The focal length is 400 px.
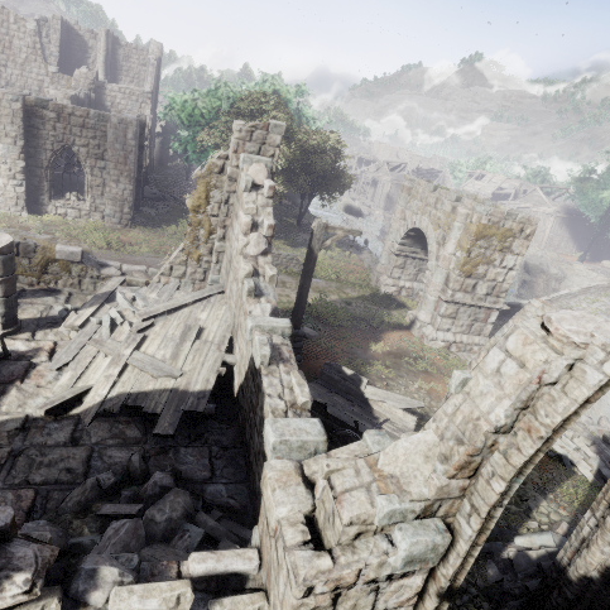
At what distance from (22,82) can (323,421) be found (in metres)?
41.1

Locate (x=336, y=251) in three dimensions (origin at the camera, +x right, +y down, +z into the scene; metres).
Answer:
(2.18, -3.73, 27.74)

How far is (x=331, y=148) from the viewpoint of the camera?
104 feet

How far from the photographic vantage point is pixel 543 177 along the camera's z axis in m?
68.7

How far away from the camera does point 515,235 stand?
1539 centimetres

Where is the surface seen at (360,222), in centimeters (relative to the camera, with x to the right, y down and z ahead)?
(782, -1169, 5638)

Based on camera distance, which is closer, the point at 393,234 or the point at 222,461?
the point at 222,461

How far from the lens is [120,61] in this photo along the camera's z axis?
140ft

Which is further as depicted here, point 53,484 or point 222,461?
point 222,461

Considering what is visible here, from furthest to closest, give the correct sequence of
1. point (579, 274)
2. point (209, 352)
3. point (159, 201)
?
point (579, 274) → point (159, 201) → point (209, 352)

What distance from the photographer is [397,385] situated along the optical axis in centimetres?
1322

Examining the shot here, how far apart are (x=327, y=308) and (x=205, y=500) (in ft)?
36.0

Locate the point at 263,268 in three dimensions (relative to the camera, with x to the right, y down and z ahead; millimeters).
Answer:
(-973, -878, 9408)

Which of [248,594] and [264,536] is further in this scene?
[264,536]

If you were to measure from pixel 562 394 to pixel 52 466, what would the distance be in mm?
7226

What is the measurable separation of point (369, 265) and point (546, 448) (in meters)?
22.7

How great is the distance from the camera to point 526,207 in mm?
56875

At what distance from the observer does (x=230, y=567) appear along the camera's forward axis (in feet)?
14.4

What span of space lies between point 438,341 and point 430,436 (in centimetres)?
1368

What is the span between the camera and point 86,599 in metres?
3.68

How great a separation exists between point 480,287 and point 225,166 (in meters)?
11.0

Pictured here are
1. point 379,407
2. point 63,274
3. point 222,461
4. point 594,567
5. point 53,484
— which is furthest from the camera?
point 63,274

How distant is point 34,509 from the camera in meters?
5.96
